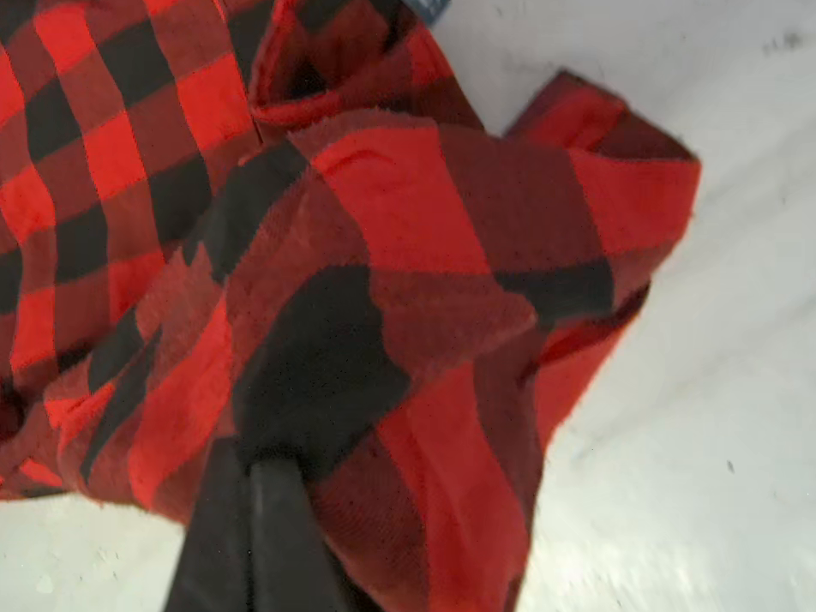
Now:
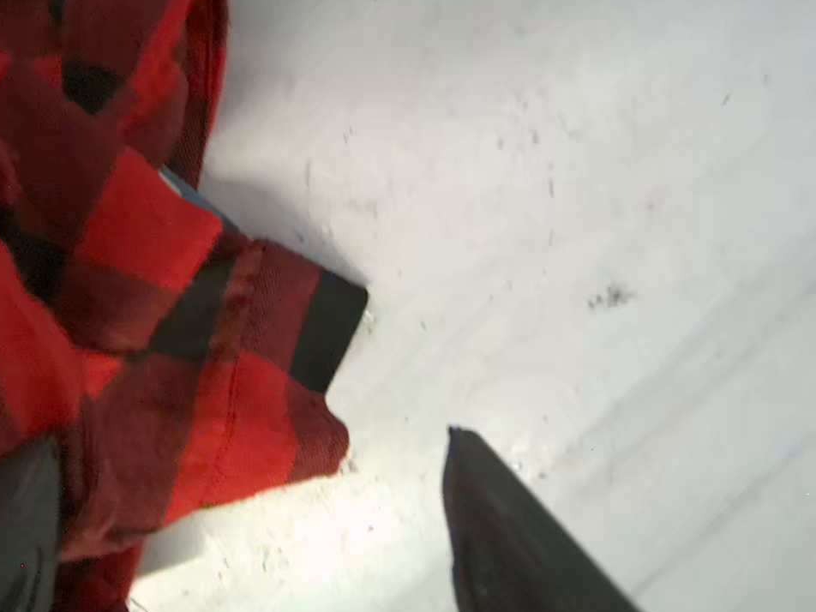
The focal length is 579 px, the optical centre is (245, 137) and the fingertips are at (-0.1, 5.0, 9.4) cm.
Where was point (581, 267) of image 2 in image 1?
[754, 18]
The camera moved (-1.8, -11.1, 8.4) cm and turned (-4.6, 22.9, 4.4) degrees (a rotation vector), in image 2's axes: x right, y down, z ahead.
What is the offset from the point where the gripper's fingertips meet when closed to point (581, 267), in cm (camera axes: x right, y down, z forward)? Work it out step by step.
Same point in image 1: (754, 18)
Lens distortion: small
With the camera's turn undone = (754, 18) rotated by (4.6, -22.9, -4.4) degrees = (434, -25)
Disparity in y = -25 − 267 = -292 px
Pixels from centre = -25 − 137 = -162 px
Depth = (focal length × move down − pixels from centre × move ahead) ÷ disparity = (579 × (-11.1) − (-162) × 8.4) ÷ (-292) = (-6426.9 − (-1360.8)) ÷ (-292) = -5066.1 ÷ (-292) = 17.3 cm
Right of the camera ≈ 10.0 cm
Down from the camera ≈ 3.7 cm
From the fingertips = (right, down, depth) − fingertips = (10.0, 3.7, 17.3) − (-0.1, 5.0, 9.4) = (10.1, -1.3, 7.9) cm
Between the fingers? no
